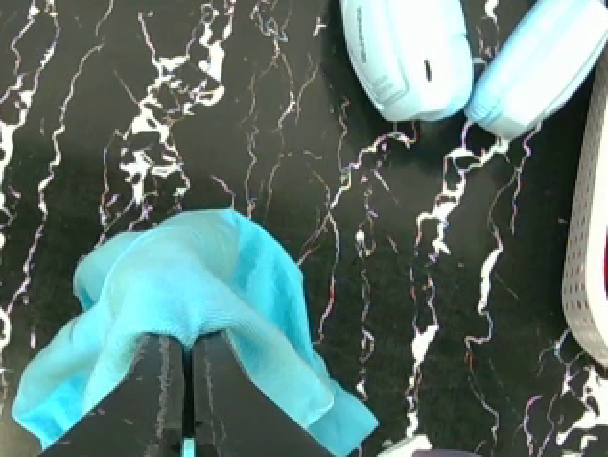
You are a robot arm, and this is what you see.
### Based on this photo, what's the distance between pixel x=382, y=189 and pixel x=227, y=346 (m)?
0.433m

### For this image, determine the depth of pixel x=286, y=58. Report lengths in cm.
56.4cm

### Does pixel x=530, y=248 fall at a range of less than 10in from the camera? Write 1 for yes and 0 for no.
0

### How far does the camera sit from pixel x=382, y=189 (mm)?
551mm

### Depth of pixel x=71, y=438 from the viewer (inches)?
3.3in

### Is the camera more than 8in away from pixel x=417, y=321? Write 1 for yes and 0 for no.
1

